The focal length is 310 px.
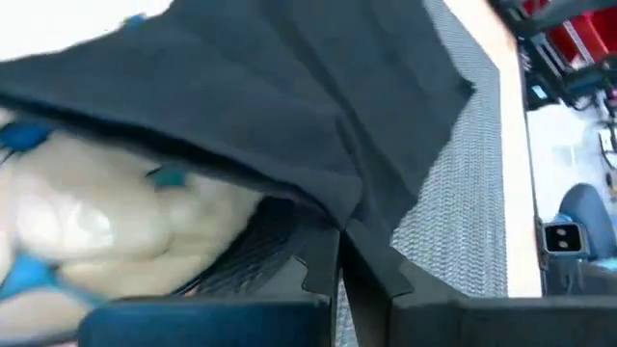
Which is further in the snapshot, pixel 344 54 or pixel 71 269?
pixel 344 54

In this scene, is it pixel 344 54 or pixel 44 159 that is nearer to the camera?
pixel 44 159

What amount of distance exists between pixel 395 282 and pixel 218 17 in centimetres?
21.4

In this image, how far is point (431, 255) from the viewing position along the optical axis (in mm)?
297

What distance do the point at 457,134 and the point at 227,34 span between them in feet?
0.975

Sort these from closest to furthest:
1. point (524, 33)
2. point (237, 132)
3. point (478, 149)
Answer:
point (237, 132) < point (478, 149) < point (524, 33)

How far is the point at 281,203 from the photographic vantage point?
207mm

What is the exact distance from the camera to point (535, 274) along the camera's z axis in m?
0.435

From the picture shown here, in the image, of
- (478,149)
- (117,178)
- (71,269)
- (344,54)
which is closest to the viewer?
(71,269)

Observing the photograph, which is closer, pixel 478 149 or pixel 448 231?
pixel 448 231

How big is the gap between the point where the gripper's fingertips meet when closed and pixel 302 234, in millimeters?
101

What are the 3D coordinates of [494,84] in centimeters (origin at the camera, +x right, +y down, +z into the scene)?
(29.5, -14.9, 49.9)

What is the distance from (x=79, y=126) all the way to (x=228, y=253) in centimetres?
9.7

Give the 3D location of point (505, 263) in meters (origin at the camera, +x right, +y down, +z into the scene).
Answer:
(0.243, 0.109, 0.387)

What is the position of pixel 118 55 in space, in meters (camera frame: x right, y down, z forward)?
(-0.100, -0.063, 0.161)

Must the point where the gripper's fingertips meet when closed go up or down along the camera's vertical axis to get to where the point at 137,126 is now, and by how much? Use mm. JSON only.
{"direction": "up", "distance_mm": 43}

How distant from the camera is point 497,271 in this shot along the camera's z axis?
37.0 centimetres

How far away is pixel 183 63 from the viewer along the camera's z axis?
0.603 ft

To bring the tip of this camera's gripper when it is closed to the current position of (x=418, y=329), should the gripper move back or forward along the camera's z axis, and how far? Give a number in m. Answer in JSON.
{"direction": "back", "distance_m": 0.062}

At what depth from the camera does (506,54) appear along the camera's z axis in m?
0.574

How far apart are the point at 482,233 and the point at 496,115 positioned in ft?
0.705

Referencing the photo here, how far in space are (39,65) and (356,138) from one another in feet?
0.678

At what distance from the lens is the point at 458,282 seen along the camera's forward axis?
1.031ft

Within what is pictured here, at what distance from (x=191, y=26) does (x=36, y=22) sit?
0.257ft

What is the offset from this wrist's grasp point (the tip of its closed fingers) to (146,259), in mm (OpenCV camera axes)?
(-87, 20, 35)

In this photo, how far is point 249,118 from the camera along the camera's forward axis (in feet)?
0.648

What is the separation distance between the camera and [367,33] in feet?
1.041
